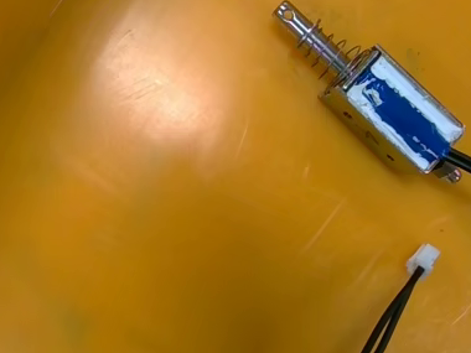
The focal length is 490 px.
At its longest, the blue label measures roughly 2.7cm.
